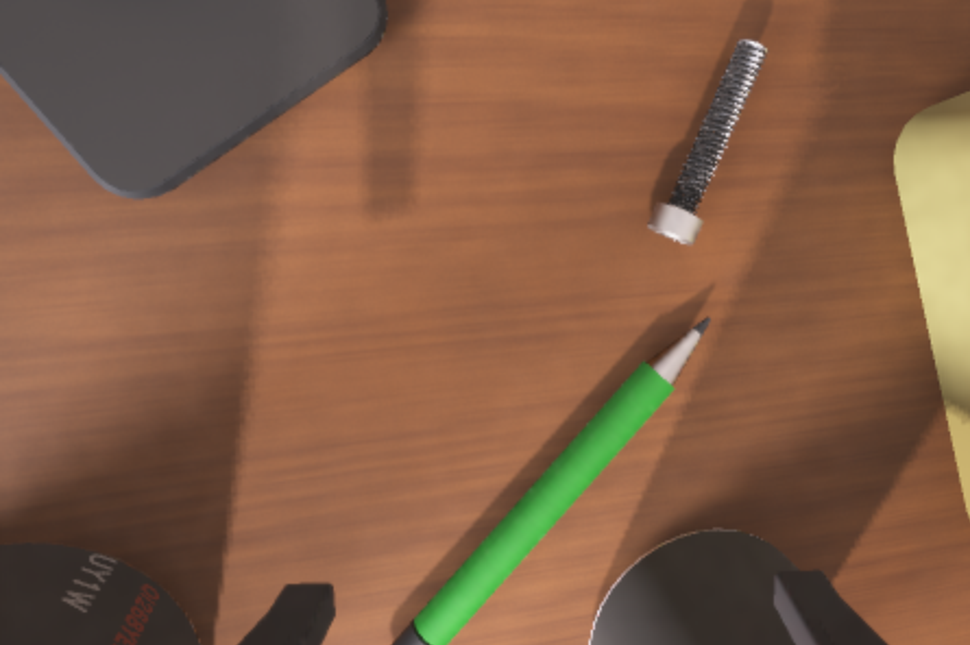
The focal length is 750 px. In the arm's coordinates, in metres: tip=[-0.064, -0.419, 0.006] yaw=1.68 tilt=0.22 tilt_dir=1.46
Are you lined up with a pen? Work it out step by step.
Pen: at (539, 508)
Going straight down, the gripper lands at: (503, 461)
Gap right in the image ~ 0.007 m
Gap up in the image ~ -0.009 m
Image right, in the arm's axes = (cos(yaw), sin(yaw)) = (cos(1.68), sin(1.68)) = (-0.109, 0.994)
Image up, in the arm's axes = (-sin(yaw), cos(yaw)) = (-0.994, -0.109)
Move = gap right * image right + gap up * image up = 0.007 * (-0.109, 0.994) + (-0.009) * (-0.994, -0.109) = (0.008, 0.008) m
New position = tip + move = (-0.064, -0.419) + (0.008, 0.008) = (-0.056, -0.411) m
Length of the move = sqrt(0.008**2 + 0.008**2) = 0.011 m
Lined up (within 0.02 m)? 0.011 < 0.02, so yes
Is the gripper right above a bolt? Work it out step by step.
Bolt: at (709, 144)
Going straight down, the gripper lands at: (503, 461)
Gap right in the image ~ 0.051 m
Gap up in the image ~ 0.079 m
Image right, in the arm's axes = (cos(yaw), sin(yaw)) = (cos(1.68), sin(1.68)) = (-0.109, 0.994)
Image up, in the arm's axes = (-sin(yaw), cos(yaw)) = (-0.994, -0.109)
Move = gap right * image right + gap up * image up = 0.051 * (-0.109, 0.994) + 0.079 * (-0.994, -0.109) = (-0.084, 0.042) m
New position = tip + move = (-0.064, -0.419) + (-0.084, 0.042) = (-0.148, -0.377) m
Length of the move = sqrt((-0.084)**2 + 0.042**2) = 0.094 m
Lined up (within 0.02 m)? 0.094 >= 0.02, so no
